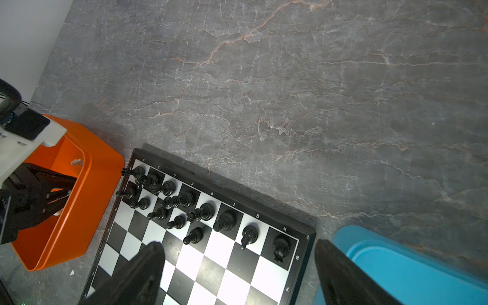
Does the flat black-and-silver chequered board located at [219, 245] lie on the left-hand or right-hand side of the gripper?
left
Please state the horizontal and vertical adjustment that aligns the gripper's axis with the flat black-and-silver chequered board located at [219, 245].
left: 0.8 inches and down: 3.9 inches
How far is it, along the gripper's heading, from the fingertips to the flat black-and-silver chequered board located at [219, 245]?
roughly 2.9 inches
